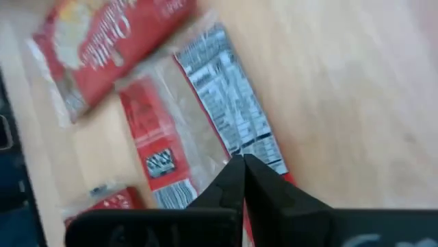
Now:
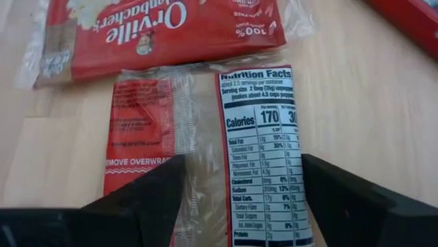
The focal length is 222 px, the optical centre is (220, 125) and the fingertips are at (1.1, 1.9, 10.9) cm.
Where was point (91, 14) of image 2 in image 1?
[74, 57]
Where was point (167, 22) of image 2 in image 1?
[120, 35]
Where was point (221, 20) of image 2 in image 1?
[150, 12]
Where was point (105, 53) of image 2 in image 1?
[97, 78]
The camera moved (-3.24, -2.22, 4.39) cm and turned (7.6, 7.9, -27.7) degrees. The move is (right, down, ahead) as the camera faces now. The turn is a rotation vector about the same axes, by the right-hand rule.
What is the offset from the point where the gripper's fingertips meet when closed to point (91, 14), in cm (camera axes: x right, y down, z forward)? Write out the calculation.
In image 1: (74, 57)
Lens distortion: small
Without the rotation = (74, 57) rotated by (-7.6, -7.9, 27.7) degrees = (82, 14)
Disparity in x = 82 - 91 = -9 px, too small to triangulate
Depth ≈ 13.3 cm
Right of the camera = (x - centre x) · depth / focal length = (91 - 220) · 13.3 / 222 = -7.7 cm
Down from the camera = (y - centre y) · depth / focal length = (14 - 125) · 13.3 / 222 = -6.7 cm
Offset = (right, down, depth) - fingertips = (-7.7, -6.7, 13.3) - (1.1, 1.9, 10.9) = (-8.8, -8.6, 2.4) cm
If I closed now, would that point be between the fingertips? no
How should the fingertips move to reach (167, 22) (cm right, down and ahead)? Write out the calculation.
In image 1: (120, 35)
Lens distortion: small
Without the rotation = (120, 35) rotated by (-7.6, -7.9, 27.7) degrees = (137, 20)
Disparity in x = 137 - 167 = -30 px
Pixels from centre = 137 - 220 = -83 px
Depth = (focal length · move right - pixels from centre · move ahead) / disparity = (222 · (-3.24) - (-83) · 4.39) / (-30) = (-719.28 - (-364.37)) / (-30) = -354.91 / (-30) = 11.8 cm
Right of the camera = (x - centre x) · depth / focal length = (167 - 220) · 11.8 / 222 = -2.8 cm
Down from the camera = (y - centre y) · depth / focal length = (22 - 125) · 11.8 / 222 = -5.5 cm
Offset = (right, down, depth) - fingertips = (-2.8, -5.5, 11.8) - (1.1, 1.9, 10.9) = (-3.9, -7.4, 0.9) cm
If I closed now, would that point be between the fingertips? no
